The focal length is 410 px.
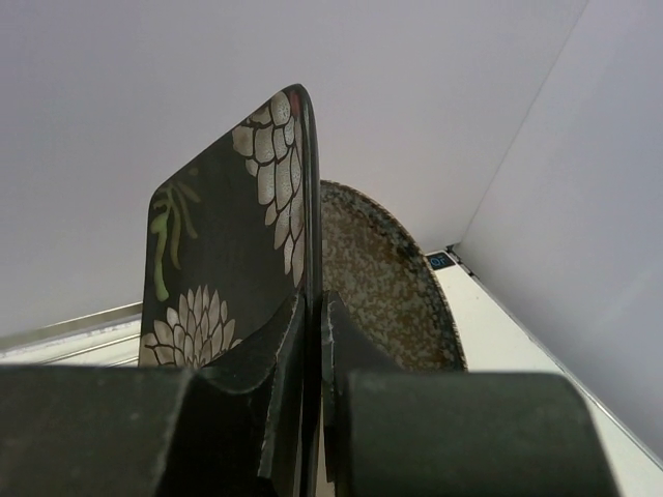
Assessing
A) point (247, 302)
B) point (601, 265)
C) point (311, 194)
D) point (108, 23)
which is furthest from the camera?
point (601, 265)

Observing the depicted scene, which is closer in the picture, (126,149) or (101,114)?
(101,114)

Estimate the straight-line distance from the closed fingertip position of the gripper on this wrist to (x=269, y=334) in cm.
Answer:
5.2

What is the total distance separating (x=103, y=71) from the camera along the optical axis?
0.29m

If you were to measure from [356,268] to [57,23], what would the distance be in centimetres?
25.4

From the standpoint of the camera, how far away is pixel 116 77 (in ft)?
0.98

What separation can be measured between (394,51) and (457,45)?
0.273ft

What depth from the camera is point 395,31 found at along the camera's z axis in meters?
0.39

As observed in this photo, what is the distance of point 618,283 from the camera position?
509mm

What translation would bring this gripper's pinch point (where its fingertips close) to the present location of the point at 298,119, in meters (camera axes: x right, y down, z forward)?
(-0.007, -0.069, 0.008)

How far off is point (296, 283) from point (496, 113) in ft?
1.63

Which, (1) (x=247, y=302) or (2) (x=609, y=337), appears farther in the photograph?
(2) (x=609, y=337)

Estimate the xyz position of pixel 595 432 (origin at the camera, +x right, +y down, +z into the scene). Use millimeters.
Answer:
(21, 14, 32)

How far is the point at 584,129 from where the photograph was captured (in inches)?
20.10

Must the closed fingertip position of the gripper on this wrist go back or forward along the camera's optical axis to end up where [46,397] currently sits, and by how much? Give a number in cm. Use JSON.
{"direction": "back", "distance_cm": 11.6}

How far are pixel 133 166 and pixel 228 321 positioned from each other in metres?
0.23

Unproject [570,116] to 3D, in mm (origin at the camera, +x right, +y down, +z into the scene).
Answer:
(310, -180, 522)

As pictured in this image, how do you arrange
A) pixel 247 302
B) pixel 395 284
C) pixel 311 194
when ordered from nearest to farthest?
pixel 311 194 → pixel 247 302 → pixel 395 284

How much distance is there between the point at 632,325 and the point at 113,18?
629mm

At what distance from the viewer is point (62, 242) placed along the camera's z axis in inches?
14.50

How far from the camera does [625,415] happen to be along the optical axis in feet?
1.73

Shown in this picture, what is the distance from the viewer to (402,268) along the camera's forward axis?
9.25 inches

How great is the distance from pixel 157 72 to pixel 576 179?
508 millimetres

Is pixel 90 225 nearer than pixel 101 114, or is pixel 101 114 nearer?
pixel 101 114

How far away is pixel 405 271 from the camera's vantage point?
0.764 ft

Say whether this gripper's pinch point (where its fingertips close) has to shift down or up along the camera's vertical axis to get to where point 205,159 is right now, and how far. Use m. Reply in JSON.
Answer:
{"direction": "up", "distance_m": 0.066}

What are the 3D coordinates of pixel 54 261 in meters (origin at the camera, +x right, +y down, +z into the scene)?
(-0.260, 0.006, 0.376)
